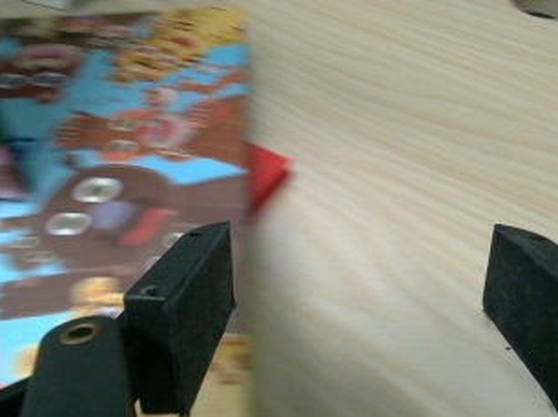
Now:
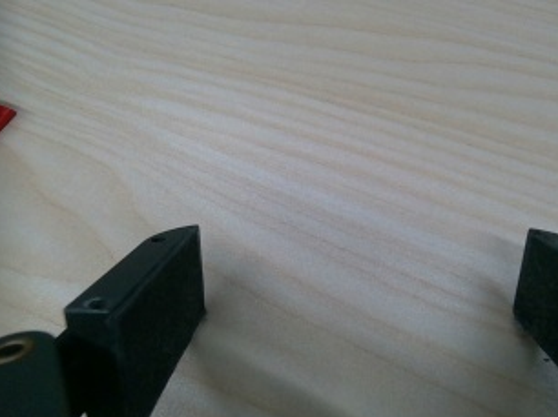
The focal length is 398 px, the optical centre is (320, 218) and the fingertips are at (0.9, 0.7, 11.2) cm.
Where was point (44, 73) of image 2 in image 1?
[311, 150]
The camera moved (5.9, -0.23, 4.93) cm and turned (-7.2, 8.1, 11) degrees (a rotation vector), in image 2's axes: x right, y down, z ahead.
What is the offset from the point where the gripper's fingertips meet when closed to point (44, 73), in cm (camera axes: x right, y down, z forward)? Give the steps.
Match in image 1: (311, 150)
Lens distortion: small
With the camera's turn undone = (311, 150) rotated by (7.2, -8.1, -11) degrees = (235, 105)
Shift in x = 235 - 44 = 191 px
Pixels from centre = 235 - 320 = -85 px
Depth = (focal length × move right - pixels from centre × move ahead) / shift = (398 × 5.9 - (-85) × 4.93) / 191 = (2348.2 - (-419.05)) / 191 = 2767.25 / 191 = 14.5 cm
Right of the camera = (x - centre x) × depth / focal length = (44 - 320) × 14.5 / 398 = -10.1 cm
Down from the camera = (y - centre y) × depth / focal length = (73 - 218) × 14.5 / 398 = -5.3 cm
Offset = (right, down, depth) - fingertips = (-10.1, -5.3, 14.5) - (0.9, 0.7, 11.2) = (-11.0, -6.0, 3.3) cm
Between the fingers? no
